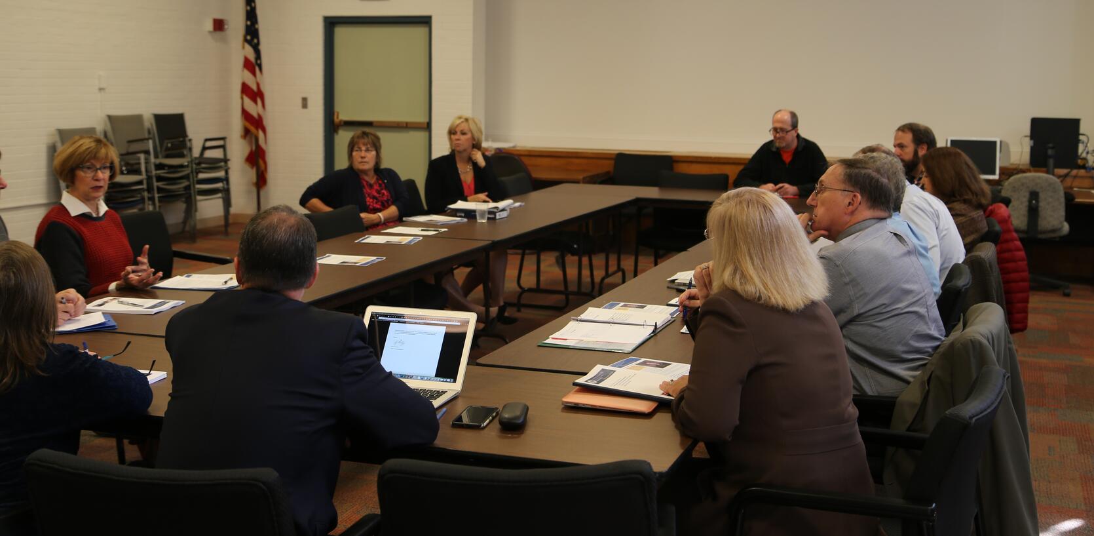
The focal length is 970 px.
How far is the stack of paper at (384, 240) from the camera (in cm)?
481.2
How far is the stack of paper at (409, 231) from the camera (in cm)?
514.5
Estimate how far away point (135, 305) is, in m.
3.311
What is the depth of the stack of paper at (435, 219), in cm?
557.0
